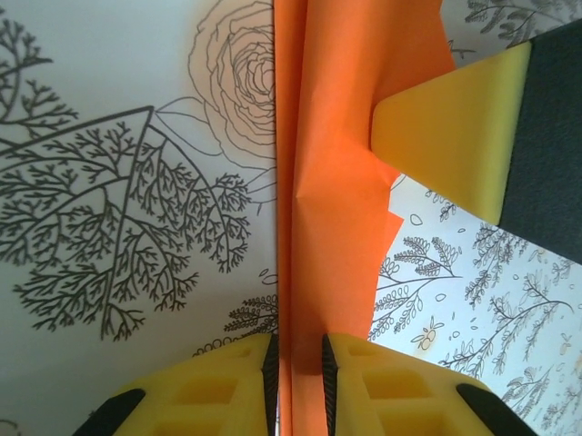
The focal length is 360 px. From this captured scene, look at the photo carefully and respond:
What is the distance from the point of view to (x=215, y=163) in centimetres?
8.0

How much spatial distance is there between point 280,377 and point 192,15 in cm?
9.2

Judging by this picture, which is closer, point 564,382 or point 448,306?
point 448,306

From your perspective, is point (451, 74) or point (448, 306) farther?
point (448, 306)

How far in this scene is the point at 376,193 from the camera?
0.103 metres

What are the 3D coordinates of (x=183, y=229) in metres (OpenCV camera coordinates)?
(-0.024, 0.002, 0.078)

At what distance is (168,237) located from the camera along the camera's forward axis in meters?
0.076

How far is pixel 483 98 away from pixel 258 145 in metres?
0.049

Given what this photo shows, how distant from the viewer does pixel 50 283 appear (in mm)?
65

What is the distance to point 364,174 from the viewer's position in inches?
3.88

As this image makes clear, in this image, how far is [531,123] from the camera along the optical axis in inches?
2.62

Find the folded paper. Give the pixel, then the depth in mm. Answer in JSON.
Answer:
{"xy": [332, 182], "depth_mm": 92}

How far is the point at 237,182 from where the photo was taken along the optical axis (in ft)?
0.273

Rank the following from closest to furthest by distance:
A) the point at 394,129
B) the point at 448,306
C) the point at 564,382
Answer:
the point at 394,129 → the point at 448,306 → the point at 564,382

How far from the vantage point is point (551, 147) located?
66 mm

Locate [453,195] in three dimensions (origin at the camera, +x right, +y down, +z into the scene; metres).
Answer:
(0.035, -0.005, 0.078)

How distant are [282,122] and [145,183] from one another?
0.035 m

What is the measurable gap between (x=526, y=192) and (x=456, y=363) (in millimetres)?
109
